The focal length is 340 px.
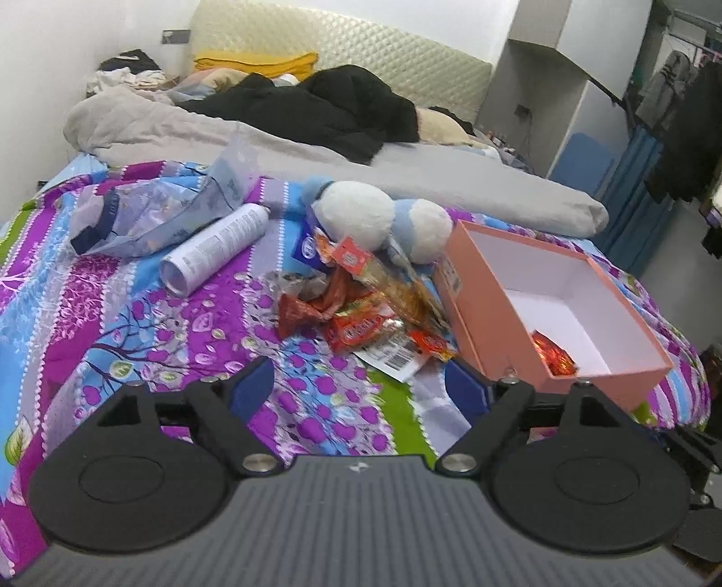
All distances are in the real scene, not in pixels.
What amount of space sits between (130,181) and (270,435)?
1.677ft

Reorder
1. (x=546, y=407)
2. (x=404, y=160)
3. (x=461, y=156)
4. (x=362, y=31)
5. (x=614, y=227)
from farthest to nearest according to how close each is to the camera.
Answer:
(x=614, y=227) > (x=362, y=31) > (x=461, y=156) > (x=404, y=160) > (x=546, y=407)

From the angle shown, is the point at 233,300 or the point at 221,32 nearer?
the point at 233,300

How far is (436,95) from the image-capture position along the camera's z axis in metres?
1.812

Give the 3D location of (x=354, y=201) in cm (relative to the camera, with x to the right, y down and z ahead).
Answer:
(-1.0, -13.0, 51.9)

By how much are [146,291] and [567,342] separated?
0.679 meters

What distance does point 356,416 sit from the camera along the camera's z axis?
32.9 cm

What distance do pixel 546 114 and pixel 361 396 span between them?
2.311 metres

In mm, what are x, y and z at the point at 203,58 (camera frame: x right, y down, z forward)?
(-801, -1154, 1301)

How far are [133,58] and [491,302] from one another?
2.032 metres

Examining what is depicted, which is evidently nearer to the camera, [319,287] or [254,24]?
[319,287]

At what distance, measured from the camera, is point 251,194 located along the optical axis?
54.9 cm

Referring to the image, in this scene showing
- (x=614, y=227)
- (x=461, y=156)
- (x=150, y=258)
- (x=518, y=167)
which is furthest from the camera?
(x=614, y=227)

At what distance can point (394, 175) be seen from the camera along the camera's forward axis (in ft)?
2.458

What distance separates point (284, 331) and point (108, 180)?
18.87 inches

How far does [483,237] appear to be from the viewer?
53.2cm

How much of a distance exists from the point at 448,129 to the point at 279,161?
2.833 feet

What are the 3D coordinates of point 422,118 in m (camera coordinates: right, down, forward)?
(0.247, -0.658, 1.216)

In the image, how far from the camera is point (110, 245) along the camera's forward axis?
14.10 inches

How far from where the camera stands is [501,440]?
67 mm

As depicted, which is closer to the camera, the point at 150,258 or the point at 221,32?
the point at 150,258

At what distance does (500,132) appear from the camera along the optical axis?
2.071m

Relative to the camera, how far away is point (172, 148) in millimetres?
594
